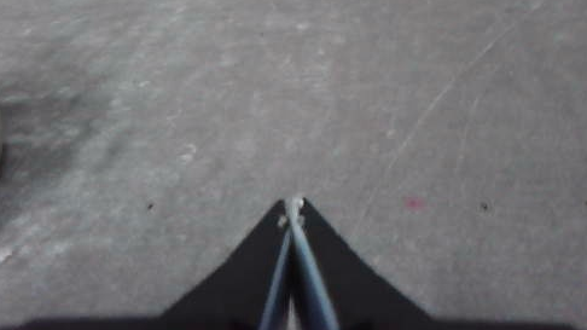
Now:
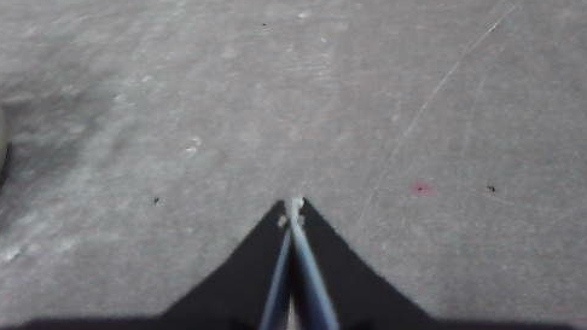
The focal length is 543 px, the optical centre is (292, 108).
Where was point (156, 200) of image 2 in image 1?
[150, 206]
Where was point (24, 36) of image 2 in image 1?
[21, 36]
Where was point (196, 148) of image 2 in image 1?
[191, 155]
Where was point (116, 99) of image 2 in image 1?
[113, 103]
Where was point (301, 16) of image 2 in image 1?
[300, 27]
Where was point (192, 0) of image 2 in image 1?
[191, 7]
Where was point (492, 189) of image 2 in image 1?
[484, 207]
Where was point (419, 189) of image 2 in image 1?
[412, 204]
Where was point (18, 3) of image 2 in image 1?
[16, 2]
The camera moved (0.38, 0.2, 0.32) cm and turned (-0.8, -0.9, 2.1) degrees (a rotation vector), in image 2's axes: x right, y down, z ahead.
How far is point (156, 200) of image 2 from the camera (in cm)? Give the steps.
In image 1: (150, 206)
Lens distortion: small
Corrected for the turn = (150, 206) rotated by (0.8, 0.9, -2.1) degrees = (163, 203)
Disparity in x = 163 - 156 = 7 px, too small to triangulate
Estimated depth ≈ 33.6 cm
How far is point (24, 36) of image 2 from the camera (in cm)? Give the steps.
In image 1: (21, 36)
Lens distortion: small
Corrected for the turn = (21, 36) rotated by (0.8, 0.9, -2.1) degrees = (29, 39)
Disparity in x = 29 - 24 = 5 px, too small to triangulate
Estimated depth ≈ 62.0 cm
